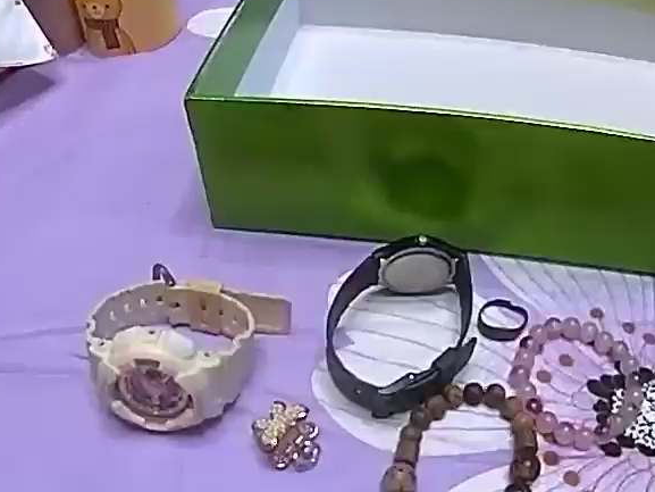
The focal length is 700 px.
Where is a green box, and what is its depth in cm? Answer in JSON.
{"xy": [564, 63], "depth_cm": 39.7}
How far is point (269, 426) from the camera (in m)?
0.245
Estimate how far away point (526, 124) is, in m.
0.242
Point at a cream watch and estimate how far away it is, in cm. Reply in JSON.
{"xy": [154, 375], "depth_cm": 24.1}
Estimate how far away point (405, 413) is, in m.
0.257
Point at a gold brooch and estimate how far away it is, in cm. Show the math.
Pixel: (286, 432)
Endpoints: (271, 407), (304, 469)
Apparent span = √((304 − 271)² + (469 − 407)²) = 70 px
Physical span ≈ 2.5 cm
Distance from the camera = focal length × physical span / apparent span = 700 × 2.5 / 70 = 25.0 cm
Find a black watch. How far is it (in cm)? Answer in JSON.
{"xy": [419, 263], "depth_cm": 27.4}
